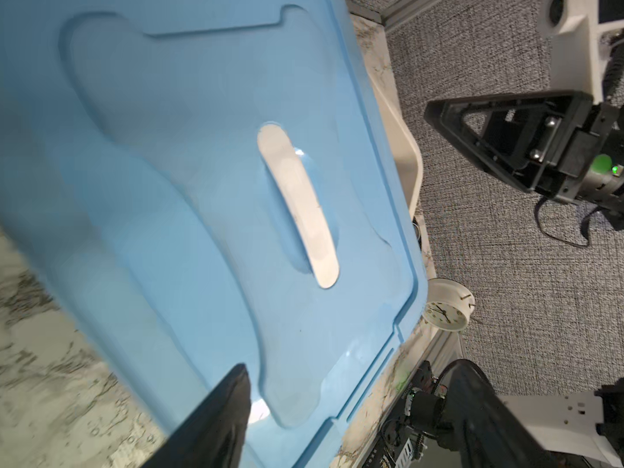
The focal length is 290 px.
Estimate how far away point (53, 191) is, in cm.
11.2
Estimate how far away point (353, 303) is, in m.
0.238
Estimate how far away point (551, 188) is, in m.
0.209
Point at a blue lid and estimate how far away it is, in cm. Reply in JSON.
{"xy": [113, 68], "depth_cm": 12.9}
